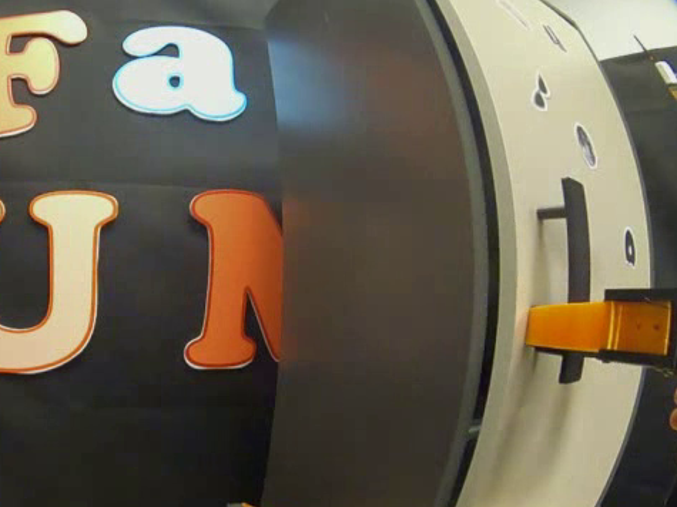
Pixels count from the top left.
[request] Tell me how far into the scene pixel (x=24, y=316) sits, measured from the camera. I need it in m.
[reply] Around 0.535m.
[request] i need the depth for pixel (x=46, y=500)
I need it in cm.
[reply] I'd say 51.8cm.
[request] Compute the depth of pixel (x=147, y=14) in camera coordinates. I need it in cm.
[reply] Around 73.1cm.
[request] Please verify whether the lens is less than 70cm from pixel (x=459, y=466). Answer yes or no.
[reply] yes
